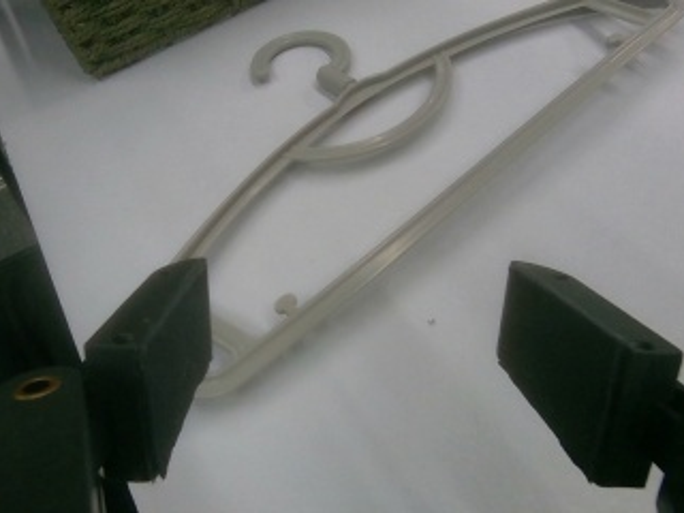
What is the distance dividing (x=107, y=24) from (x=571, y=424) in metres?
0.334

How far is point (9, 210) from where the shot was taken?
3.611ft

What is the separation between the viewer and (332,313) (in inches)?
7.49

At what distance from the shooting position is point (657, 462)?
0.237 ft

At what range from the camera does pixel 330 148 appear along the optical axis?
0.253 metres

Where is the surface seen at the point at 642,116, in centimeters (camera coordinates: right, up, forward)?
(16.1, 7.5, 25.9)

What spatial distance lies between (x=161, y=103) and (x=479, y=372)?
0.815ft

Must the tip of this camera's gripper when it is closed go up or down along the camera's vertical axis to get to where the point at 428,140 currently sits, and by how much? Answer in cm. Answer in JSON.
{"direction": "up", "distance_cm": 7.1}

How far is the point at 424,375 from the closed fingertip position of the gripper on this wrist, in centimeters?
9.6

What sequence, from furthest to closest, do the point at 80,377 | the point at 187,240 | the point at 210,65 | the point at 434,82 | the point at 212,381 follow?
the point at 210,65 → the point at 434,82 → the point at 187,240 → the point at 212,381 → the point at 80,377

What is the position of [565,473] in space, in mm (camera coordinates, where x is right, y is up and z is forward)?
(80, -78, 171)

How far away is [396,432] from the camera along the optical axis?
182mm

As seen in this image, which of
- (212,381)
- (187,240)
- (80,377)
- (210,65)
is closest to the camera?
(80,377)

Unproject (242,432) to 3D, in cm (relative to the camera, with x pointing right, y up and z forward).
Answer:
(-4.0, -7.1, 18.5)

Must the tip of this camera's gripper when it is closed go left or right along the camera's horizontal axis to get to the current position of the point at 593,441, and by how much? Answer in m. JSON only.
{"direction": "right", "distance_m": 0.038}

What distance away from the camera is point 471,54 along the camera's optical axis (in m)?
0.295

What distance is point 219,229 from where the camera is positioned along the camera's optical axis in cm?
23.3

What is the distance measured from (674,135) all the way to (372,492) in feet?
0.764

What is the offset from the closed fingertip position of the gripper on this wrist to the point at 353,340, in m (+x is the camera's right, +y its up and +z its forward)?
(0.003, -0.030, 0.090)

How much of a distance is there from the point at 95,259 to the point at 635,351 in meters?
0.237

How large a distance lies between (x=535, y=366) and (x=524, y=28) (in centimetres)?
28.2

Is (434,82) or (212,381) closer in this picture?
(212,381)

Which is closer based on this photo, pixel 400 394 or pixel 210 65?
pixel 400 394

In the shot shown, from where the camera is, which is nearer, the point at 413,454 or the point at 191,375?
the point at 191,375

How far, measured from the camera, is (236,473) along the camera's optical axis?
0.177 meters

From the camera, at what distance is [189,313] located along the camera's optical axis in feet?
0.280
